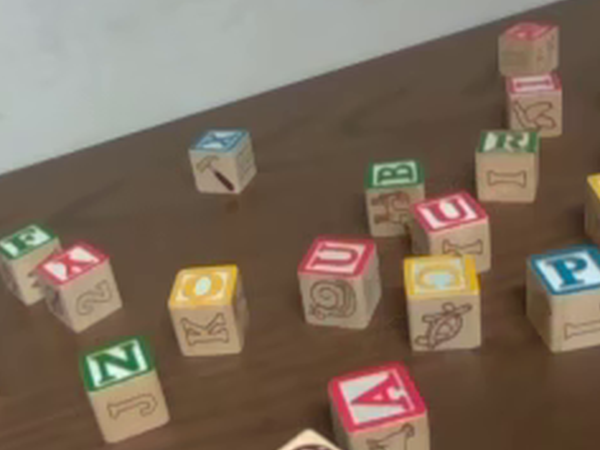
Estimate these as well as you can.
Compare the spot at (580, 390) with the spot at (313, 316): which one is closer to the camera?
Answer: The spot at (580, 390)
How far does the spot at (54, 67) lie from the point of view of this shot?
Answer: 58.5 cm
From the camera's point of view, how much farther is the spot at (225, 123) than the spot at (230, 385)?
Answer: 24.9 cm
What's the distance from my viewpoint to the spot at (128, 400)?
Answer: 34.1 cm
